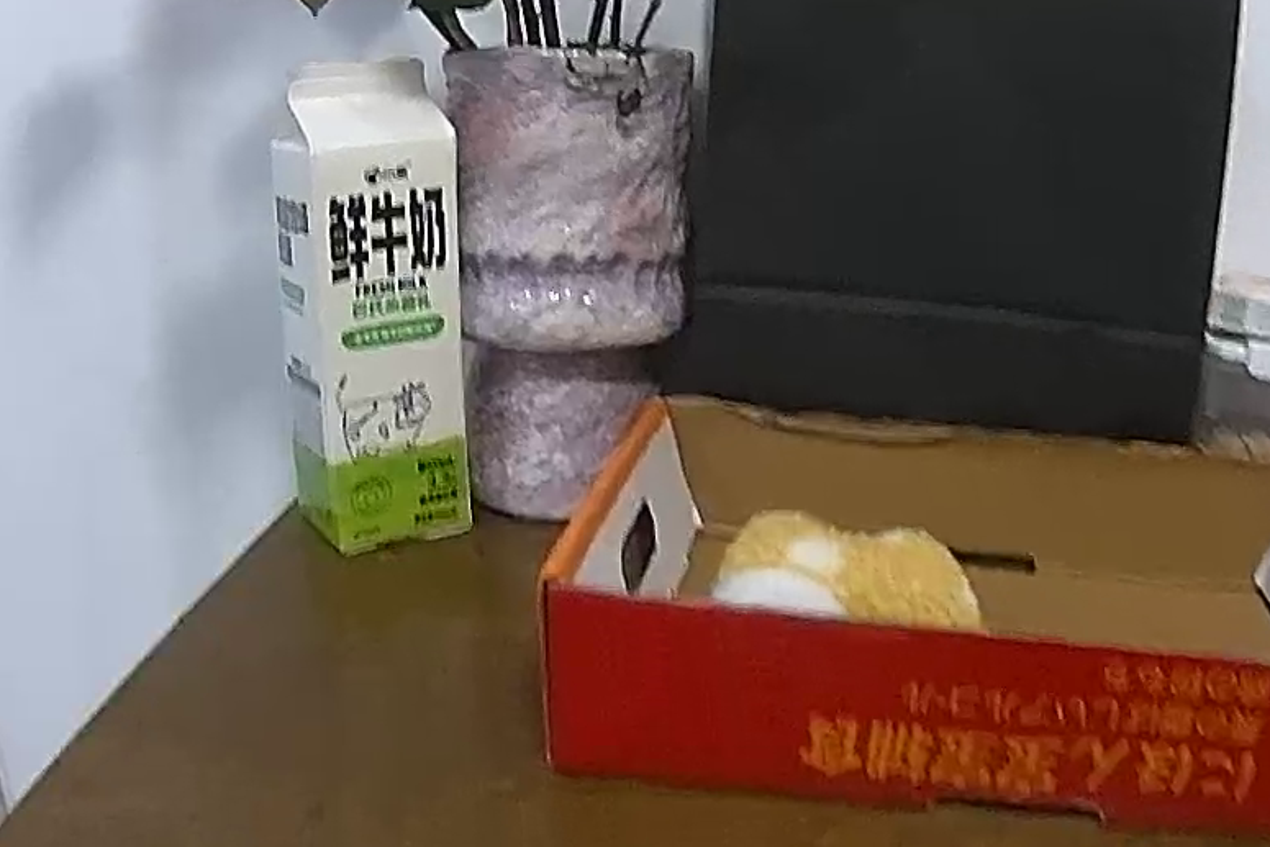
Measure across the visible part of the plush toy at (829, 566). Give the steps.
True size: about 9.5 cm
Edges: (724, 554), (968, 584)
Size in pixels = sqrt((968 - 724)^2 + (584 - 554)^2) = 246 px
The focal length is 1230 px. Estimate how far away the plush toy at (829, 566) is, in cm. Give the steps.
Distance from the camera = focal length * true size / size in pixels = 1230 * 9.5 / 246 = 47.5 cm
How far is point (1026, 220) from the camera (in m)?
0.549
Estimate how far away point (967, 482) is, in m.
0.583
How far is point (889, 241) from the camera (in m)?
0.561
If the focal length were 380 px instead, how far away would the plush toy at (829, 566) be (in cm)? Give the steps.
Distance from the camera = focal length * true size / size in pixels = 380 * 9.5 / 246 = 14.7 cm
